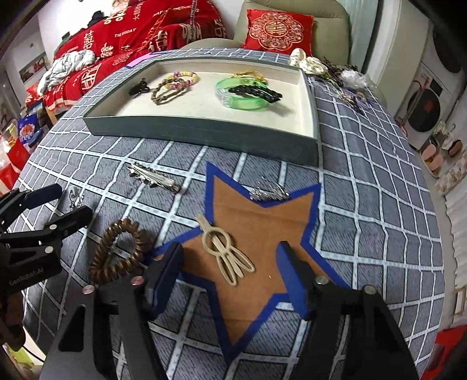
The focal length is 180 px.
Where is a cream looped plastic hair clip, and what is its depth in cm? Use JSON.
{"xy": [225, 254], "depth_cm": 11.9}
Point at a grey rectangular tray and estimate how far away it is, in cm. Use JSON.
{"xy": [204, 129], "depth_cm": 15.3}
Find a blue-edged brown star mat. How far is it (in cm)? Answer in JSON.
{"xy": [263, 222], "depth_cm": 13.3}
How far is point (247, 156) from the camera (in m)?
0.166
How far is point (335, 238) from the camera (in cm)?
12.5
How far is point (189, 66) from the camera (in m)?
0.270
